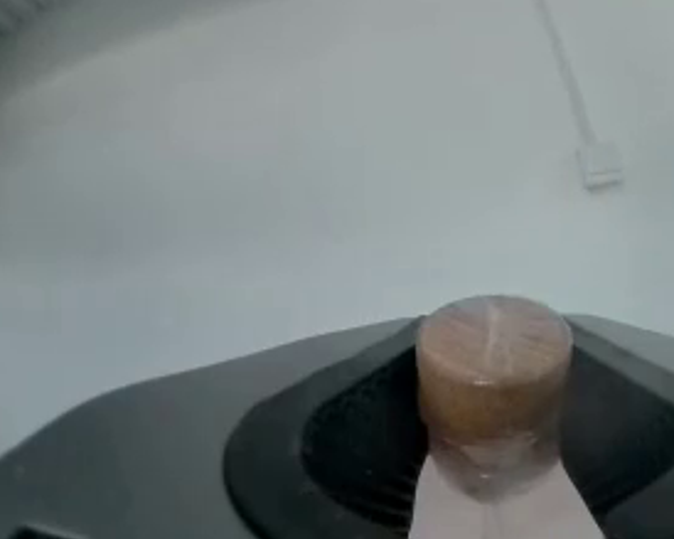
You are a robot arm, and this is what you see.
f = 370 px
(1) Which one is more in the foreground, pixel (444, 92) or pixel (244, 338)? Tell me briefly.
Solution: Should be pixel (444, 92).
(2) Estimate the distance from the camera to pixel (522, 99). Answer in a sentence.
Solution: It's 69.7 cm away.
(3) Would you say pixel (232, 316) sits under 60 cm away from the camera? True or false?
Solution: false
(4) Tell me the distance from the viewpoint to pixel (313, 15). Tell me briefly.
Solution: Roughly 93.5 cm.
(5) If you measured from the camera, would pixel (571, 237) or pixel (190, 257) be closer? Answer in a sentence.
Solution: It's pixel (571, 237).
